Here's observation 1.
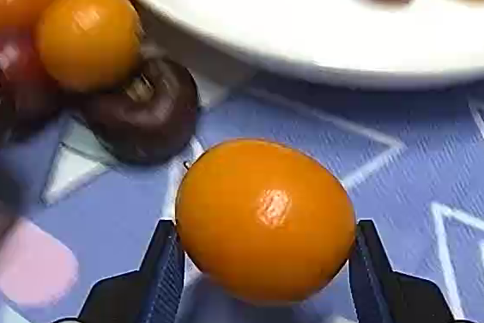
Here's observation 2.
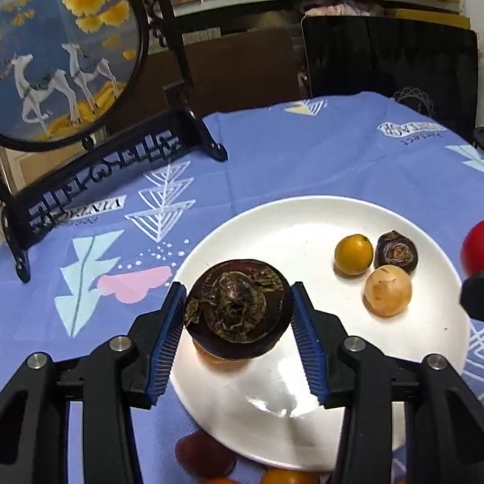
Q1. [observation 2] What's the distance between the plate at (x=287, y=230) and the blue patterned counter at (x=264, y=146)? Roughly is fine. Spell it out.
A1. twenty-three centimetres

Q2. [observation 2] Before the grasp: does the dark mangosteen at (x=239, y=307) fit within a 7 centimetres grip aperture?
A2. yes

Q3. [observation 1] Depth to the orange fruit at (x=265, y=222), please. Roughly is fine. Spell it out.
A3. ten centimetres

